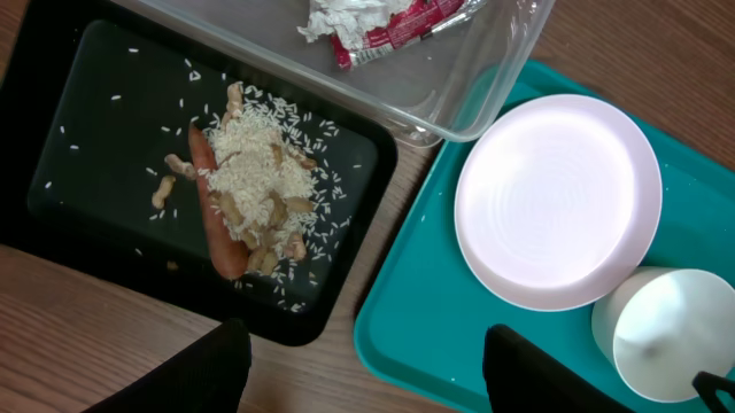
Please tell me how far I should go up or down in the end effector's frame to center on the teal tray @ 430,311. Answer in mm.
In the gripper's own frame, the vertical correction needed to align with the teal tray @ 430,311 is 163 mm down.

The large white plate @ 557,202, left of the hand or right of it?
Right, no doubt.

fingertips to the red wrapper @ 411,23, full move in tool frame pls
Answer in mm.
Using the gripper's own axes, the move from the fingertips to the red wrapper @ 411,23 is 32 mm right, 74 mm up and 240 mm forward.

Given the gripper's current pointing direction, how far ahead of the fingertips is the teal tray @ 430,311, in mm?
That'd be 194 mm.

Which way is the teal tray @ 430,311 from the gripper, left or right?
That's right.

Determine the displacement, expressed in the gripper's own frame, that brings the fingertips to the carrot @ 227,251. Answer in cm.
The TCP reaches the carrot @ 227,251 after a tool-frame translation of 11.0 cm left, 8.7 cm down and 17.6 cm forward.

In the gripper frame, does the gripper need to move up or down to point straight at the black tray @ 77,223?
In the end effector's frame, pointing straight at the black tray @ 77,223 requires the gripper to move down.

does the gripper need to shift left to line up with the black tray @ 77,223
yes

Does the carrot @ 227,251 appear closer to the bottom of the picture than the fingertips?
No.

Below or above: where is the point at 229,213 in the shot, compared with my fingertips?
In the shot, the point at 229,213 is above the fingertips.

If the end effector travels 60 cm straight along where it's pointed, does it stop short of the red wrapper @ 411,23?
no

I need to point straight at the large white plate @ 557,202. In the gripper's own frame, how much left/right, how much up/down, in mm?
It's 170 mm right and 70 mm down in the gripper's frame.

